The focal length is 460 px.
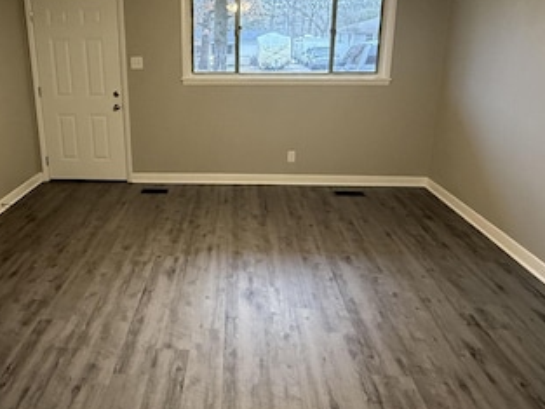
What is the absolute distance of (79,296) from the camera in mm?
2845

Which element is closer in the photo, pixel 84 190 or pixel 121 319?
pixel 121 319

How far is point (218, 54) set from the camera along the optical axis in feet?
15.1

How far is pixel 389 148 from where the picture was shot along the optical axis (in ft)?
16.3

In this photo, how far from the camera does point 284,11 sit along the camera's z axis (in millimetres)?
4512

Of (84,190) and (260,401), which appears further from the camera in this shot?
(84,190)

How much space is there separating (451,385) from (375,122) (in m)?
2.99

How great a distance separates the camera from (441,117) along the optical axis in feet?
15.7

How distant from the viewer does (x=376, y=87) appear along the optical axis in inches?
186

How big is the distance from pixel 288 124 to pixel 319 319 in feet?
8.16

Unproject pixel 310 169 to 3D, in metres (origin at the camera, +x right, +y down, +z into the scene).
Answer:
(0.38, -0.40, 4.99)

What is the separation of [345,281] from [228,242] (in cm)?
96

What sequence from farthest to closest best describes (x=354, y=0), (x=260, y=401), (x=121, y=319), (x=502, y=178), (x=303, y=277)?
(x=354, y=0)
(x=502, y=178)
(x=303, y=277)
(x=121, y=319)
(x=260, y=401)

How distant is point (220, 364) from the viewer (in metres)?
2.39

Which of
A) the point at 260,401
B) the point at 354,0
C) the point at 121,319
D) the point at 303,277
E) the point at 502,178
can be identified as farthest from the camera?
the point at 354,0

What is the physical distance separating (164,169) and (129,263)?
6.07 feet

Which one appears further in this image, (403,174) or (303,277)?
(403,174)

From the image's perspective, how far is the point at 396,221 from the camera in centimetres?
424

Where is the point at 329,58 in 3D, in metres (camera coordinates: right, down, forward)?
(0.57, -1.52, 4.70)

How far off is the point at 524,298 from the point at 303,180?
2365 mm

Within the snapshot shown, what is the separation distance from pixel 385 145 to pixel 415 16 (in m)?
1.30

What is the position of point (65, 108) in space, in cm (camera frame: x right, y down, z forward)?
(-222, -103, 457)

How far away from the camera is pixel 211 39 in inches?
180
